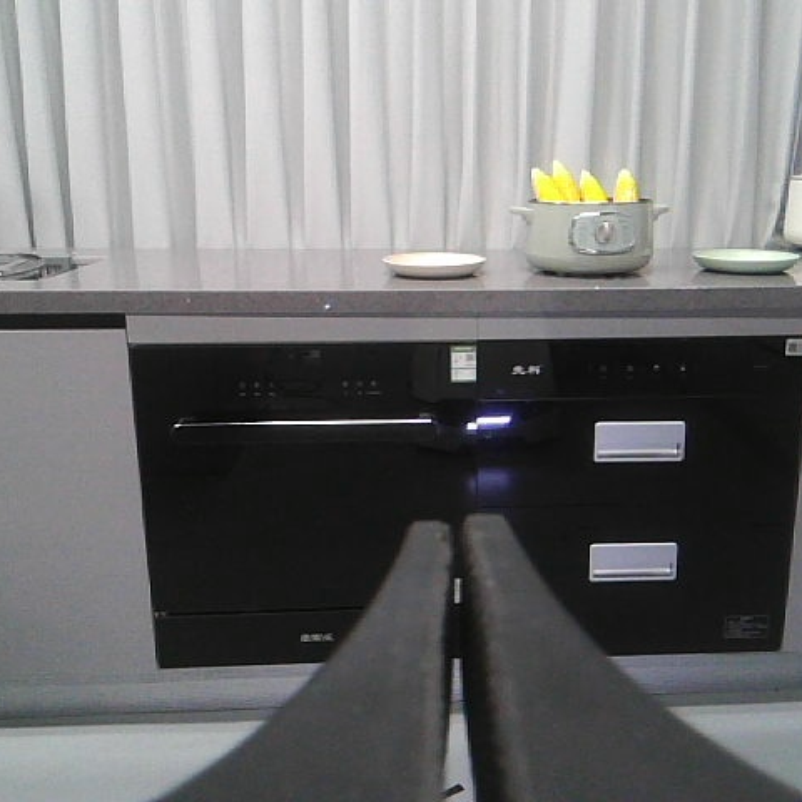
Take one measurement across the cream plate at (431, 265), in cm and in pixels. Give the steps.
Actual size ≈ 17.8 cm
Edges: (386, 265), (483, 265)
Size in pixels = 483 - 386 = 97 px
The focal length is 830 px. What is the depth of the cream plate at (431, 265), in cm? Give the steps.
Depth = focal length * actual size / size in pixels = 830 * 17.8 / 97 = 152.3 cm
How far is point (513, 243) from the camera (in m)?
2.022
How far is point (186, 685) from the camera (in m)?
1.545
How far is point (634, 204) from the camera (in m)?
1.498
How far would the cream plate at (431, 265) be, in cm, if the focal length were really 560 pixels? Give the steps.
Depth = focal length * actual size / size in pixels = 560 * 17.8 / 97 = 102.8 cm
